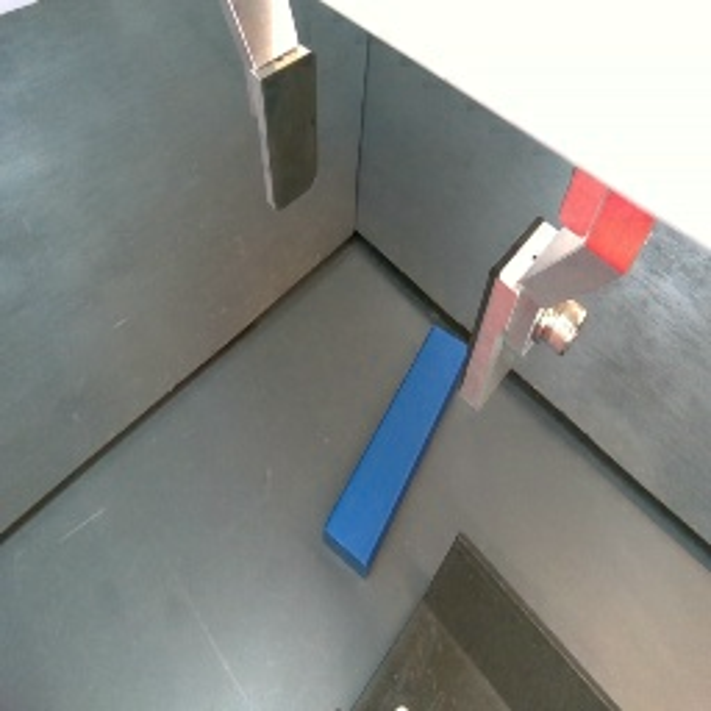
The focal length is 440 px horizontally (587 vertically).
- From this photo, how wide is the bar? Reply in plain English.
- The width of the bar is 3.4 cm.
